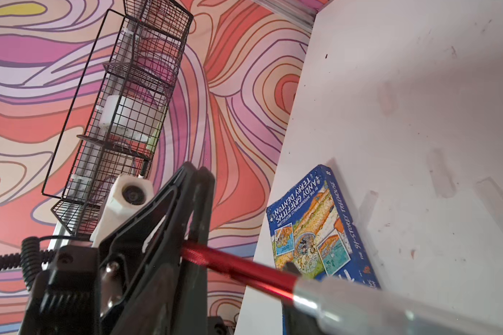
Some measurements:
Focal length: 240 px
sideways move needed to align with the blue book at (x=316, y=239)?
1: 11.6 centimetres to the left
2: 11.6 centimetres to the right
2: 11.6 centimetres to the right
How much more must the gripper move forward for its fingers to be level with the blue book at (x=316, y=239)?
1: 11.9 centimetres
2: 25.1 centimetres
3: 17.3 centimetres
3: 17.3 centimetres
